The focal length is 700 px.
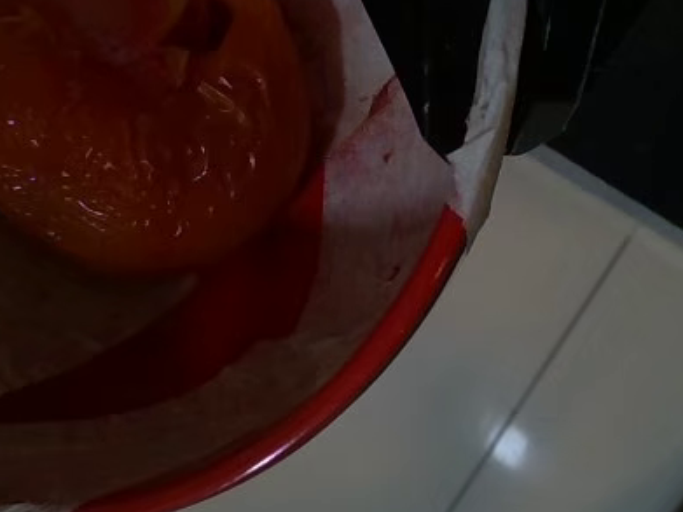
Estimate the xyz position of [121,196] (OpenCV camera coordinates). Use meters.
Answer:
(-0.048, -0.013, 0.160)

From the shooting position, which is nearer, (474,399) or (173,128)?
(173,128)

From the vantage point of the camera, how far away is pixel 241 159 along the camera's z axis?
0.547 ft

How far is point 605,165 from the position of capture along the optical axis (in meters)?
0.656

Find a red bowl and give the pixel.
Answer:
[308, 409]

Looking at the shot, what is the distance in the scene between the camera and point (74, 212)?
0.163 m

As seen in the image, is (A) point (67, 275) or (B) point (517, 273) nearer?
(A) point (67, 275)

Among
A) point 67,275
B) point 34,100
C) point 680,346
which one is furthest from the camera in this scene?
point 680,346

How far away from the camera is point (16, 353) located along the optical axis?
18.0 centimetres

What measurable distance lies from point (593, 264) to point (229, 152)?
0.583 m

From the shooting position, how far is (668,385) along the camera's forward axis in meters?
0.683

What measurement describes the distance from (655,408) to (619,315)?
0.107 metres

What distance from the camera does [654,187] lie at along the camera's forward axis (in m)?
0.651

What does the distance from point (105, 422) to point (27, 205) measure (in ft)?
0.170

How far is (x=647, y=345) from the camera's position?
680 mm

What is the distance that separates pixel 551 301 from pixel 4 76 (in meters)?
0.610

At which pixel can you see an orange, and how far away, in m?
(114, 114), 0.160 m

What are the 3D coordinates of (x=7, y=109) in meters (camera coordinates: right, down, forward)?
(-0.072, -0.032, 0.159)

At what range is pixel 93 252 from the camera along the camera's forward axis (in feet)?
0.558
